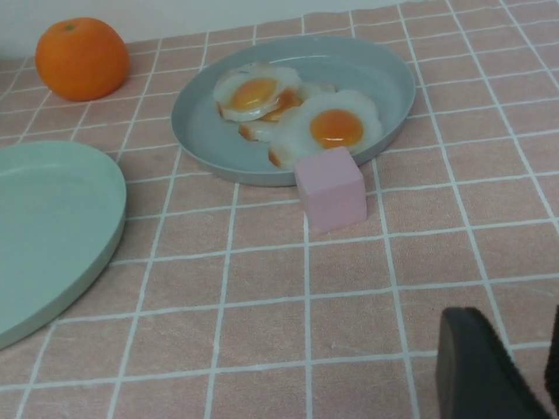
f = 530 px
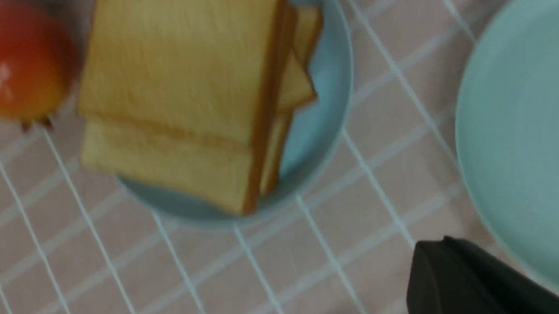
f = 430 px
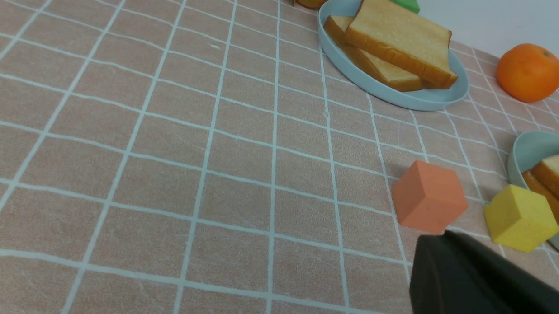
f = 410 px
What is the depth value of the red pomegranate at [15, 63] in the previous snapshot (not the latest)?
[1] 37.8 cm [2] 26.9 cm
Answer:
[2]
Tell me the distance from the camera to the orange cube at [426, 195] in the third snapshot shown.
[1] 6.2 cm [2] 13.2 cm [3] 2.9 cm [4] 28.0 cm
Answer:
[4]
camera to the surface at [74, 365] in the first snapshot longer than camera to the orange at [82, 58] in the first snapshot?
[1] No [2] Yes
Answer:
[1]
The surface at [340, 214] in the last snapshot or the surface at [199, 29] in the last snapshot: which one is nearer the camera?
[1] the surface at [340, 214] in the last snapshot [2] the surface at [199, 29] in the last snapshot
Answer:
[1]
